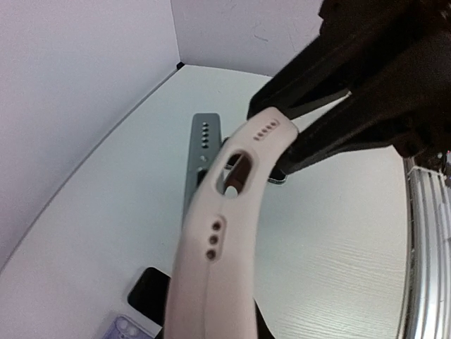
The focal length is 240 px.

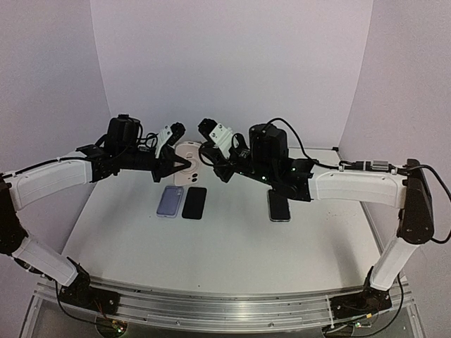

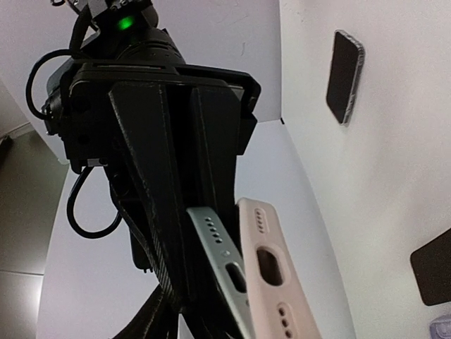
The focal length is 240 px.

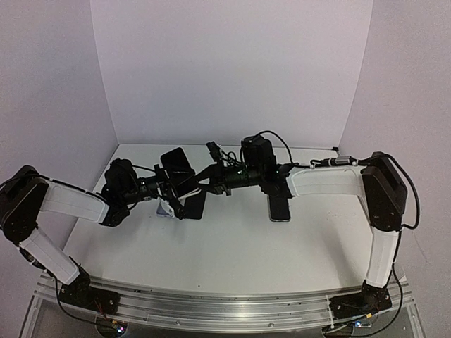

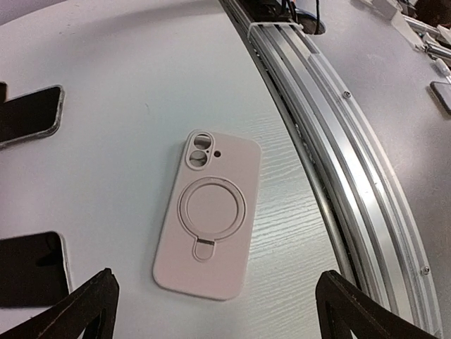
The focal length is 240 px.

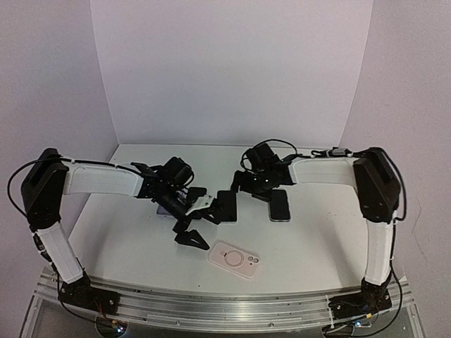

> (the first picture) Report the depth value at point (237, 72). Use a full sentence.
Along the camera's viewing axis, point (237, 72) is 73 cm out.
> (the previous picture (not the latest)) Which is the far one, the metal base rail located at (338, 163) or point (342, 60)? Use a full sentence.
Comparing the metal base rail located at (338, 163) with point (342, 60), the object at greater depth is point (342, 60).
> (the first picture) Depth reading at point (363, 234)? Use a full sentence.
The z-distance from the camera to point (363, 234) is 35 cm.
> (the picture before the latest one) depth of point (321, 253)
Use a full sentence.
The z-distance from the camera to point (321, 253) is 20 cm.
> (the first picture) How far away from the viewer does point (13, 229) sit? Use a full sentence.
The depth of point (13, 229) is 38 cm.
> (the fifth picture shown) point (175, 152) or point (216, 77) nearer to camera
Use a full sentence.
Comparing how far point (175, 152) and point (216, 77) are from the camera, the nearer is point (175, 152).
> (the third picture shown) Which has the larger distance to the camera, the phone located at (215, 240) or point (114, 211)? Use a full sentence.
Of the phone located at (215, 240) and point (114, 211), the more distant from the viewpoint is point (114, 211).
